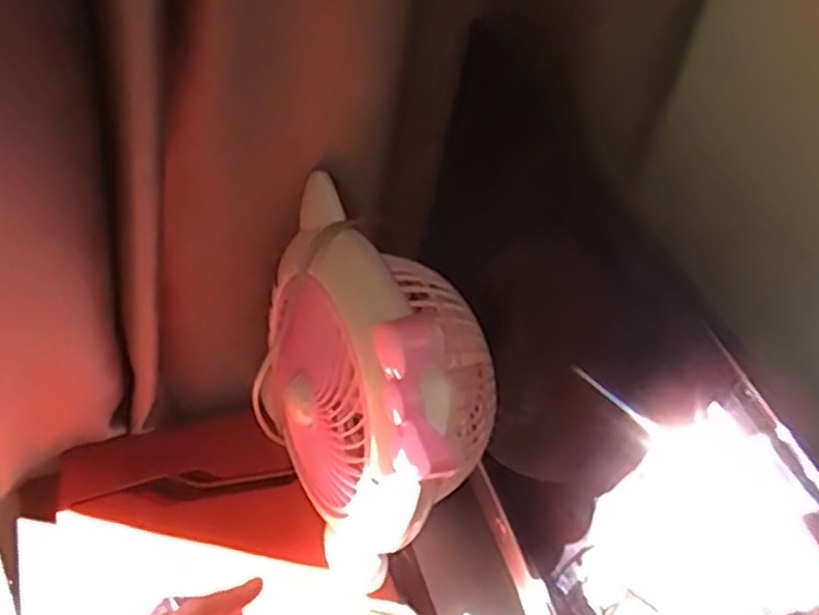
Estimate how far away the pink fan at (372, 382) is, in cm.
63.7
